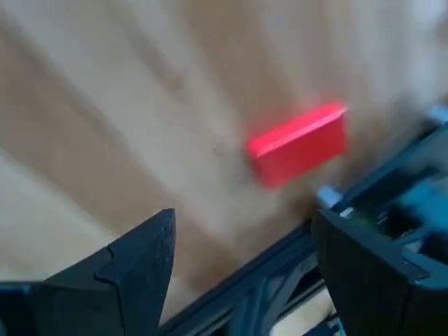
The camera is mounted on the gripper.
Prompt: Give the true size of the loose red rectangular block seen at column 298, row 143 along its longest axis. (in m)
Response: Around 0.064 m.

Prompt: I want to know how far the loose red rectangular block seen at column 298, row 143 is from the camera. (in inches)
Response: Around 7.1 in.

